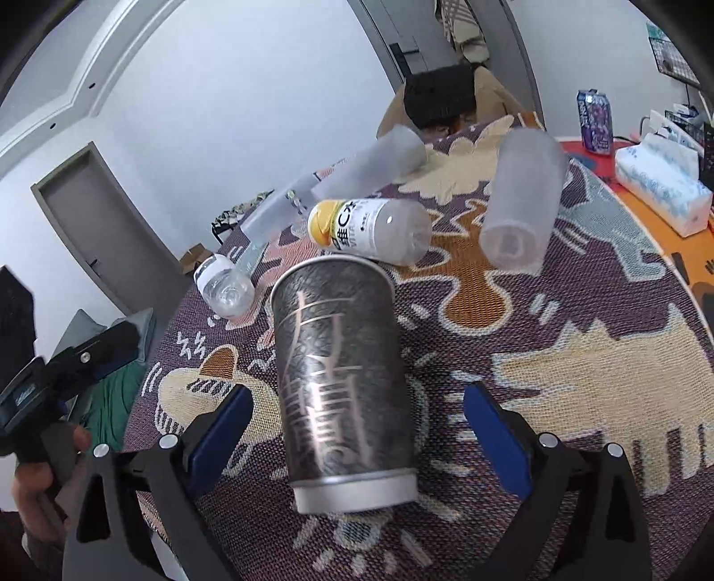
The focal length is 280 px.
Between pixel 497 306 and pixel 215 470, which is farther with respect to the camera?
pixel 497 306

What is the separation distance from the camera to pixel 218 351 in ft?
0.987

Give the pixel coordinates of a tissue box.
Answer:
[660, 183]

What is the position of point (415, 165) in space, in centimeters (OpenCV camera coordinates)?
(9.7, -23.2, 40.2)

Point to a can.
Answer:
(593,120)

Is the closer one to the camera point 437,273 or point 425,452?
point 425,452

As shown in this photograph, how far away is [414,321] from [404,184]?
282mm

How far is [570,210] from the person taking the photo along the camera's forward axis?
0.716 ft

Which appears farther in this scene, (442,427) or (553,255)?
(553,255)

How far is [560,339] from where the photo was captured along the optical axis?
0.485 feet

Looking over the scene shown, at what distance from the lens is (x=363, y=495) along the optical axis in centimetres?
9.8

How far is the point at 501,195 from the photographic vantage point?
193mm

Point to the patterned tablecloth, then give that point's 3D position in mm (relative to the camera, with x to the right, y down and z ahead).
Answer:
[580, 380], at (139, 46, 124)

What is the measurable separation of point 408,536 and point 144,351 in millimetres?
1650

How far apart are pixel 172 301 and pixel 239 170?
1.539m

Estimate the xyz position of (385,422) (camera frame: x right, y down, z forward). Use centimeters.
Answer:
(1.3, 5.3, 11.8)

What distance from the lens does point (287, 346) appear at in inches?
5.70

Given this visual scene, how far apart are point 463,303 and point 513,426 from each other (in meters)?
0.142

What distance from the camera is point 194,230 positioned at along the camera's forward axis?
2256 mm

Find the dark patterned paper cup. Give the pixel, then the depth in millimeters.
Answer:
(343, 380), 125 millimeters

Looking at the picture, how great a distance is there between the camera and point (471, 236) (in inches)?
10.00
